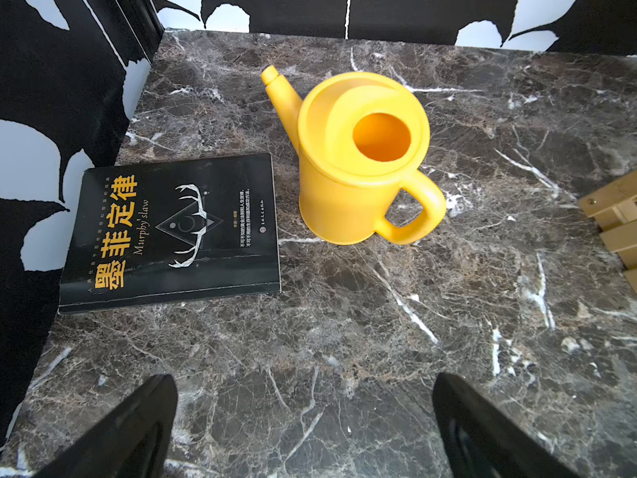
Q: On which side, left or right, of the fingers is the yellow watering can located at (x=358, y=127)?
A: It's right for the yellow watering can.
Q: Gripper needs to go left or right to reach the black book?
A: It's left for the black book.
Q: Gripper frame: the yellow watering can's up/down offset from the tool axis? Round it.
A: Should be 0.06 m up.
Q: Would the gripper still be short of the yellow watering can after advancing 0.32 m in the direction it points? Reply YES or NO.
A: NO
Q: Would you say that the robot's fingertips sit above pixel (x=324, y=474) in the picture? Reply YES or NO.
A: YES.
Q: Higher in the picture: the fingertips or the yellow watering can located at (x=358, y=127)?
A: In the picture, the yellow watering can located at (x=358, y=127) appears higher than the fingertips.
